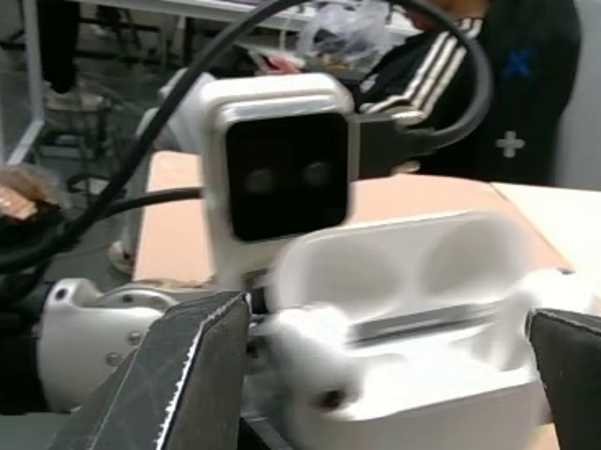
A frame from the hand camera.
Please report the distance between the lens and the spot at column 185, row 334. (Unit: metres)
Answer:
Roughly 0.076 metres.
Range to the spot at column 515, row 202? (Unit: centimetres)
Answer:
Somewhere near 75.1 centimetres.
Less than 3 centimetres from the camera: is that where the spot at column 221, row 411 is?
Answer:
no
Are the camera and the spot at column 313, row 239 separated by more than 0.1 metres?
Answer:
yes
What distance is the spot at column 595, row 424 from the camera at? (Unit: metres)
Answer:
Maybe 0.078 metres.
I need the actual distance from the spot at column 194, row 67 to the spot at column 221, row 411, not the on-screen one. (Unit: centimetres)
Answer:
They're about 16.7 centimetres apart.
